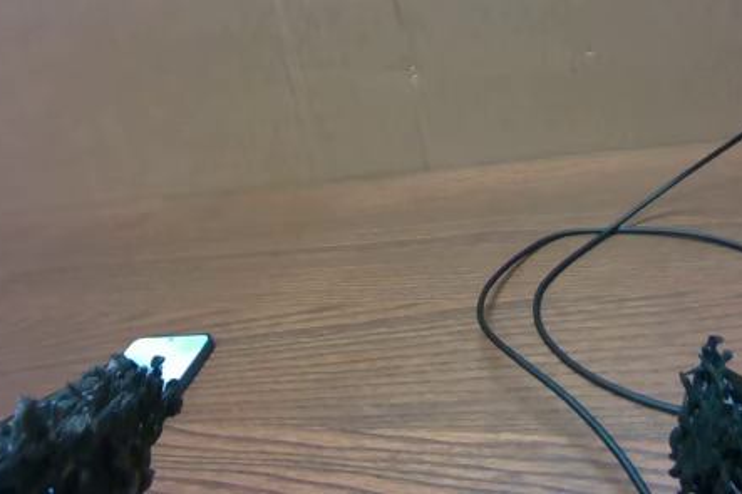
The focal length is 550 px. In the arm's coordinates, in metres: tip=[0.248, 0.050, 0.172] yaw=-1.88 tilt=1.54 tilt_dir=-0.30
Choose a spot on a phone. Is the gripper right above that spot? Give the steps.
Phone: pixel (183, 350)
Going straight down, the gripper lands: below the image
Error right in the image ≈ -0.230 m
Error up in the image ≈ 0.251 m
Image right, in the arm's axes = (cos(yaw), sin(yaw)) = (cos(-1.88), sin(-1.88)) = (-0.304, -0.953)
Image up, in the arm's axes = (-sin(yaw), cos(yaw)) = (0.953, -0.304)
Move = error right × image right + error up × image up = -0.230 × (-0.304, -0.953) + 0.251 × (0.953, -0.304) = (0.309, 0.143) m
Target = tip + move = (0.248, 0.050) + (0.309, 0.143) = (0.557, 0.193) m
Length of the move = √(0.309² + 0.143²) = 0.340 m
Lined up (within 0.02 m)? 0.340 ≥ 0.02, so no
